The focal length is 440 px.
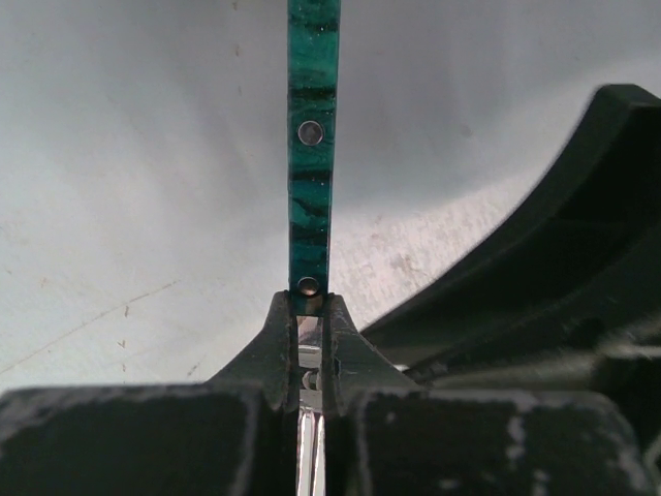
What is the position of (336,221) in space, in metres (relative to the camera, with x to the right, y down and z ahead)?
(0.003, -0.012, 0.210)

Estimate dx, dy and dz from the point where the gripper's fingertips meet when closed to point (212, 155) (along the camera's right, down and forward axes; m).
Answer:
(-0.045, -0.057, 0.036)

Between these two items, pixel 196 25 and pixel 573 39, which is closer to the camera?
pixel 196 25

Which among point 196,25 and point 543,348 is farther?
point 196,25

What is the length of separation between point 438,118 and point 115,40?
133 mm

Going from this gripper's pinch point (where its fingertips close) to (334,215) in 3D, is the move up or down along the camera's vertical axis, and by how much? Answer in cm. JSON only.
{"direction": "up", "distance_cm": 3.4}

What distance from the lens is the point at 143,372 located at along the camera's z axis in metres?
0.226

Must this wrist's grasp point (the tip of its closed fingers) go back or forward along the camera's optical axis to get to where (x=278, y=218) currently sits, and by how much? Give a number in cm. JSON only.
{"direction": "forward", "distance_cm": 5.4}

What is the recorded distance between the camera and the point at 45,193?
0.178 metres

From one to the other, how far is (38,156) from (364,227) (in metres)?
0.141

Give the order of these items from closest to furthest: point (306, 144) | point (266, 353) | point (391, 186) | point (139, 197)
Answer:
point (266, 353)
point (306, 144)
point (139, 197)
point (391, 186)

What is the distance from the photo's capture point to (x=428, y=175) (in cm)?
20.9

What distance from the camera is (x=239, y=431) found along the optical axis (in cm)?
3.3

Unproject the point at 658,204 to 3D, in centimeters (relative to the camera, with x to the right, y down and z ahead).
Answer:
(8.5, -1.1, 11.6)

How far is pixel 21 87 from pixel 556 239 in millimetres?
192

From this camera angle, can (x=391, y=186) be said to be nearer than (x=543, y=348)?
No

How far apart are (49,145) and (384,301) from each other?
0.168 meters

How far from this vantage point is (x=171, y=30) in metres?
0.162

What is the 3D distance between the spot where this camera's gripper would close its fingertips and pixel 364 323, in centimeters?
9.6

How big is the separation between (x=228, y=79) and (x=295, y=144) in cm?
7.8

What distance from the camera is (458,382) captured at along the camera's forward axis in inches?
4.89

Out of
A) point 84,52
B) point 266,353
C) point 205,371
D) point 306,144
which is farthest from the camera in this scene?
point 205,371

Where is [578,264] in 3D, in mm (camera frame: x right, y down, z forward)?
(76, 5, 136)

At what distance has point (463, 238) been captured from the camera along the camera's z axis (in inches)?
8.98

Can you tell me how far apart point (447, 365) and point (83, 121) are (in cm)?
16.0

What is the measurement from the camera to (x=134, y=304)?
0.683ft

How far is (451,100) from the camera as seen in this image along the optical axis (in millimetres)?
195
